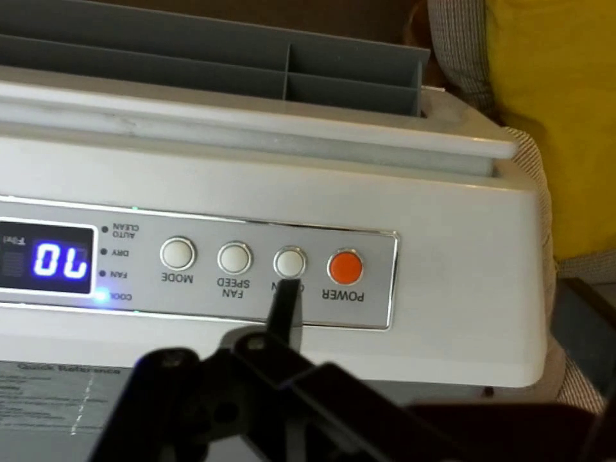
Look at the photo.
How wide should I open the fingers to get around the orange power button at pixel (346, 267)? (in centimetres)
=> 1.6 cm wide.
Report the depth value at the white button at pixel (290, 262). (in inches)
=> Its depth is about 8.8 in.
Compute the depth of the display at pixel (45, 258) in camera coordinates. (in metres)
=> Depth: 0.211 m.
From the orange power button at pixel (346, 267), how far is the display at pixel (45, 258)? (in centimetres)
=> The distance is about 13.6 cm.
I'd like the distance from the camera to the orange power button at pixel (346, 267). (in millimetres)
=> 227 mm or so.
